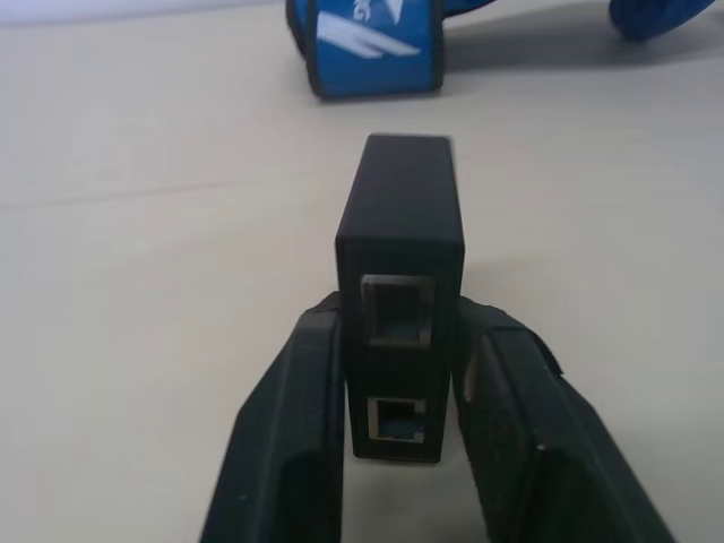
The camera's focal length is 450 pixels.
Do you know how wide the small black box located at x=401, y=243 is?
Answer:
Around 1.9 centimeters across.
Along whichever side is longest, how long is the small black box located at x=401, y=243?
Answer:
It's 7.1 centimeters long.
